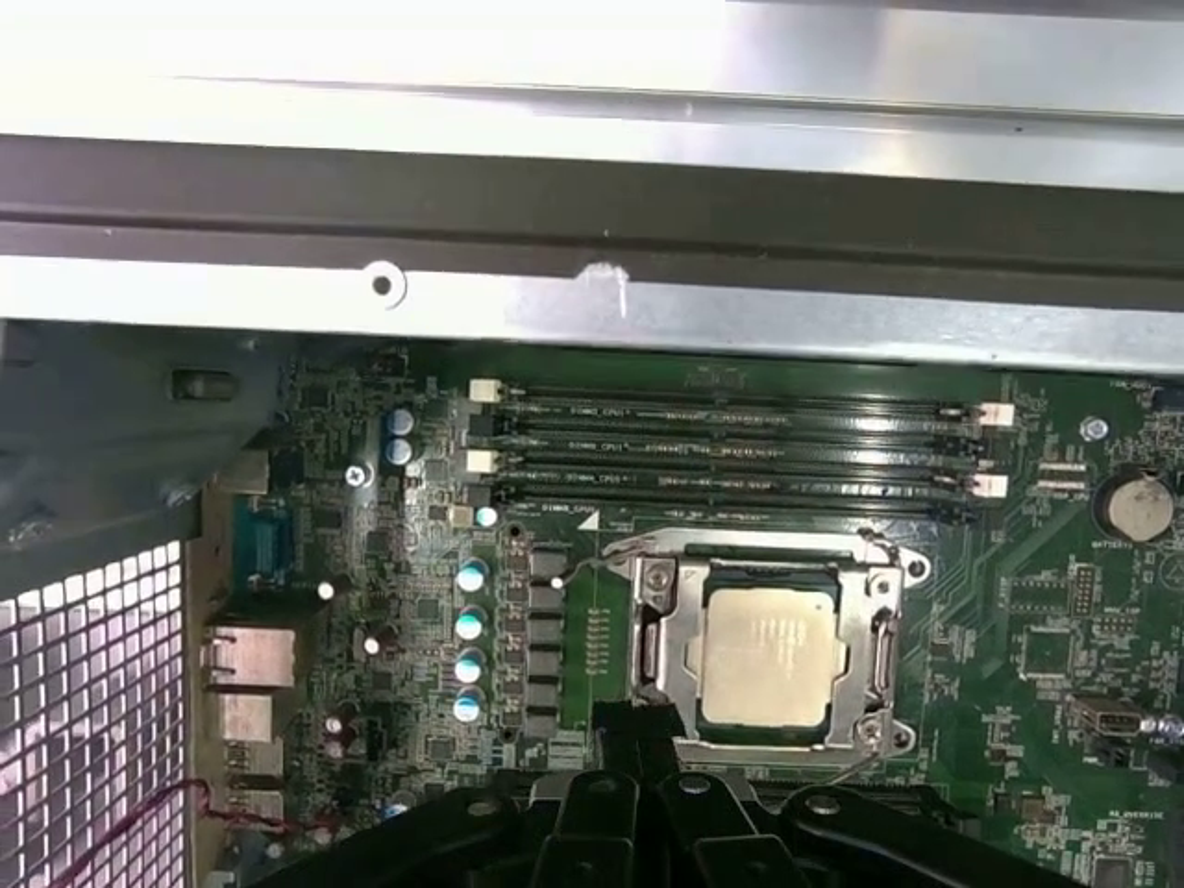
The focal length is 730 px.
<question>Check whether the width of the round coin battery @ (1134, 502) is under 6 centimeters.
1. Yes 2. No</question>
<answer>1</answer>
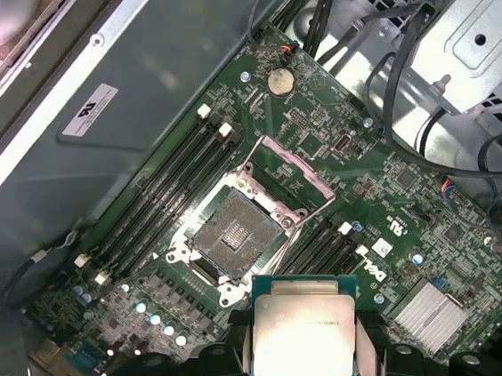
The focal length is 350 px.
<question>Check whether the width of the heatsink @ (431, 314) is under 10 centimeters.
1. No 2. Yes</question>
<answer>2</answer>
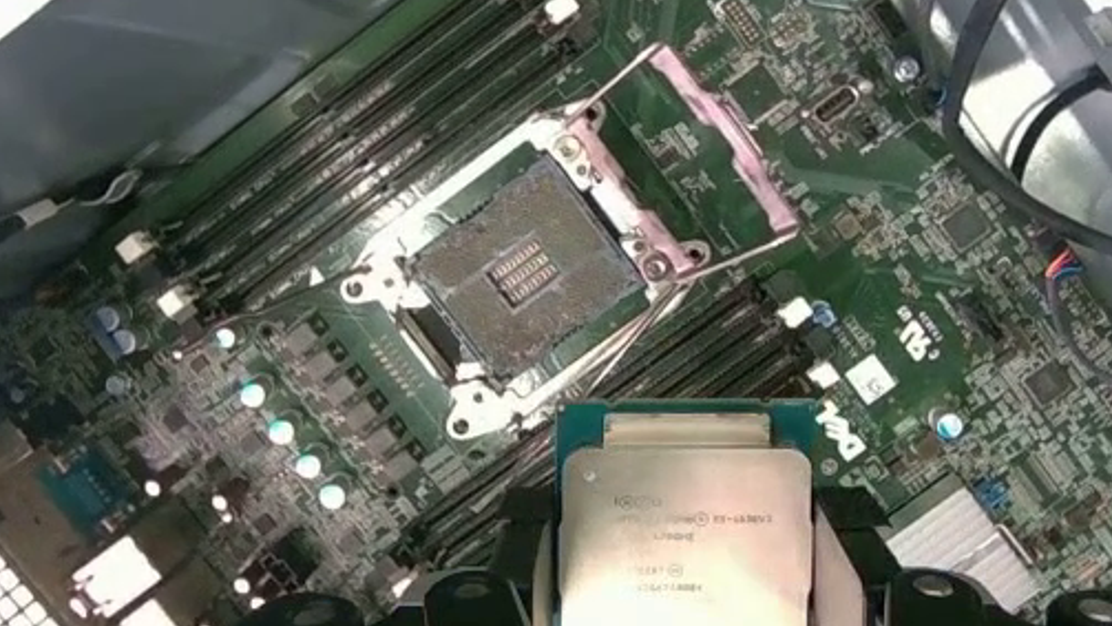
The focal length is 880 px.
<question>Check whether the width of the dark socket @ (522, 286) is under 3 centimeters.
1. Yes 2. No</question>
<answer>2</answer>
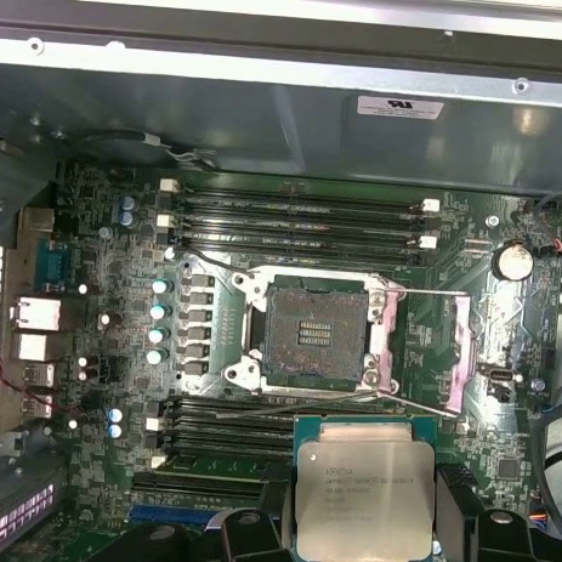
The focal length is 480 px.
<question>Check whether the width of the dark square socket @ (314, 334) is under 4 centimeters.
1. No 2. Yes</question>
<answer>1</answer>
